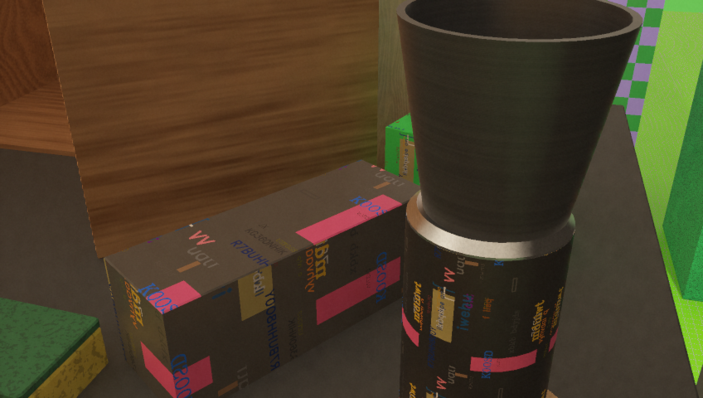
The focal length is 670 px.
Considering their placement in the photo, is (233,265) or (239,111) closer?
(233,265)

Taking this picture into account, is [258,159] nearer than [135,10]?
No

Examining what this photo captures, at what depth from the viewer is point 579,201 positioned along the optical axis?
0.58m

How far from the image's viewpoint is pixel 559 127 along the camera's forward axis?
0.697 feet

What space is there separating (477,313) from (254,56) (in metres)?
0.30

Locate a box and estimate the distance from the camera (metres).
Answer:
(260, 281), 0.361 metres

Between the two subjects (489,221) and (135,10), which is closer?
(489,221)

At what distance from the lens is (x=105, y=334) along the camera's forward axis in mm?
425

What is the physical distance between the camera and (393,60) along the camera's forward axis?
62.2 cm

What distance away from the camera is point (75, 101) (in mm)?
444

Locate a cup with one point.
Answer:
(510, 106)

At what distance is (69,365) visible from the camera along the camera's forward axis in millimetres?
364

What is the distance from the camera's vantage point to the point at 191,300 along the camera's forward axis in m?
0.33

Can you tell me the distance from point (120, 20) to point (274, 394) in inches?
10.09

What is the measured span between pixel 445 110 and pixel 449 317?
8.3 cm

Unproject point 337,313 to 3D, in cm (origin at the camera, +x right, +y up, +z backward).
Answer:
(-0.8, -7.1, -41.6)

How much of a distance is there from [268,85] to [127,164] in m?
0.12

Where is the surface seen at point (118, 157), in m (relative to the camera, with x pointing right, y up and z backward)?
(-0.164, 0.030, -0.473)

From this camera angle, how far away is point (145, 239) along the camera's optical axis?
50.8 centimetres
